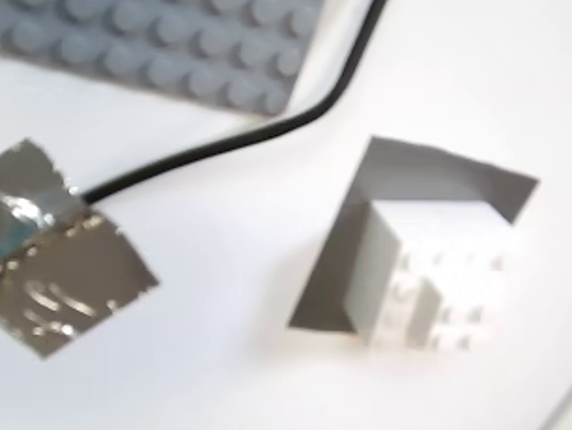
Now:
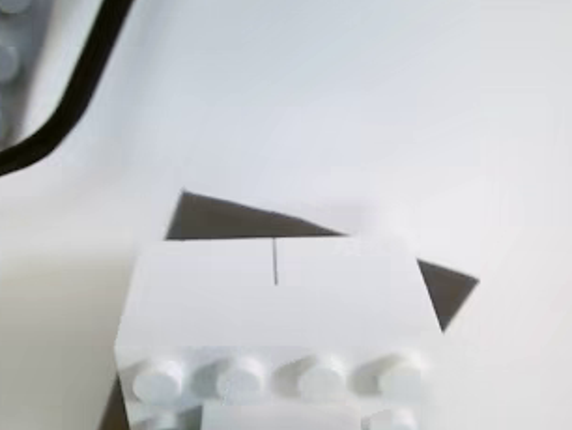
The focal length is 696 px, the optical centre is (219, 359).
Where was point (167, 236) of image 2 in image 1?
[357, 166]
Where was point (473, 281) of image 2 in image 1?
[537, 181]
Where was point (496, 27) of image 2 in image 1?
[563, 15]
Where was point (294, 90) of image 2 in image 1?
[446, 63]
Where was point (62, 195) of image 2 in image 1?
[300, 143]
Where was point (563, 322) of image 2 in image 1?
out of view
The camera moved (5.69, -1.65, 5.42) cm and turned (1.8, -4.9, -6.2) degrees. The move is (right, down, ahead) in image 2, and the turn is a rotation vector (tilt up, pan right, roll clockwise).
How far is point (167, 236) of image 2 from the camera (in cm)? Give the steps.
Same point in image 1: (357, 166)
Lens distortion: small
With the camera's turn undone = (357, 166) rotated by (-1.8, 4.9, 6.2) degrees = (438, 205)
Disparity in x = 438 - 167 = 271 px
Pixels from centre = 438 - 219 = 219 px
Depth = (focal length · move right - pixels from centre · move ahead) / disparity = (696 · 5.69 - 219 · 5.42) / 271 = (3960.24 - 1186.98) / 271 = 2773.26 / 271 = 10.2 cm
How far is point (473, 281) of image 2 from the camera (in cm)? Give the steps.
Same point in image 1: (537, 181)
Lens distortion: small
With the camera's turn undone = (537, 181) rotated by (-1.8, 4.9, 6.2) degrees = (627, 236)
Disparity in x = 627 - 473 = 154 px
Pixels from centre = 627 - 219 = 408 px
Depth = (focal length · move right - pixels from centre · move ahead) / disparity = (696 · 5.69 - 408 · 5.42) / 154 = (3960.24 - 2211.36) / 154 = 1748.88 / 154 = 11.4 cm
